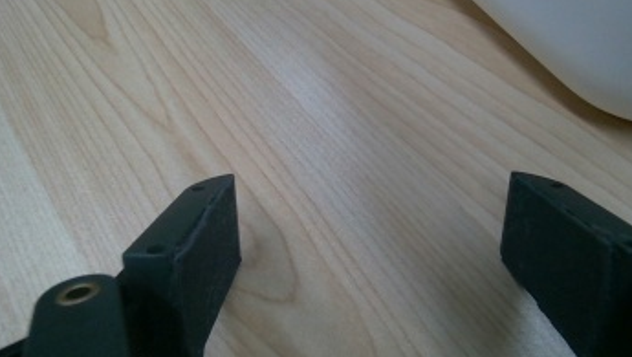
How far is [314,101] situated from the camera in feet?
0.423

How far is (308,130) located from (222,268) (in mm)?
56

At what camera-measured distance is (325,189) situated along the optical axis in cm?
11.3

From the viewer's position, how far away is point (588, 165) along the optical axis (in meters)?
0.113

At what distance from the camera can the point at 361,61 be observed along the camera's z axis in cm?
13.7

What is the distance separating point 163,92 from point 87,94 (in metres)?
0.026

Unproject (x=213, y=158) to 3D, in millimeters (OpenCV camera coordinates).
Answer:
(-30, -6, 120)

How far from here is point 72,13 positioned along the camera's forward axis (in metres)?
0.155

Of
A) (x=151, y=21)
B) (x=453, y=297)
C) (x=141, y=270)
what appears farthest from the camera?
(x=151, y=21)

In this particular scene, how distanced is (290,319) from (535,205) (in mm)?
61

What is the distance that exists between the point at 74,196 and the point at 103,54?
5.7cm

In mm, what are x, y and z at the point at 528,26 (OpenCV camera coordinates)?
(65, -47, 117)

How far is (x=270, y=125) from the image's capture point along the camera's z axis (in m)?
0.125

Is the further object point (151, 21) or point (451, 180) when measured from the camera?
point (151, 21)

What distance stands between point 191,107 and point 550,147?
0.370ft

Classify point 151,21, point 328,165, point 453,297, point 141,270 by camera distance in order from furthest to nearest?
point 151,21
point 328,165
point 453,297
point 141,270

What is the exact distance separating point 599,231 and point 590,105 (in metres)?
0.081

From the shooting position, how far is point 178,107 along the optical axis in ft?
0.427

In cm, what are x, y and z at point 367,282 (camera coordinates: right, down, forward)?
(1.3, 2.6, 10.0)

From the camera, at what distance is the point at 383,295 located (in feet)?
0.322

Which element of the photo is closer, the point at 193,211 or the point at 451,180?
the point at 193,211

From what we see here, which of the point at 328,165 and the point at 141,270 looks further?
the point at 328,165

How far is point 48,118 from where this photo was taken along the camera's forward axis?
5.13 inches
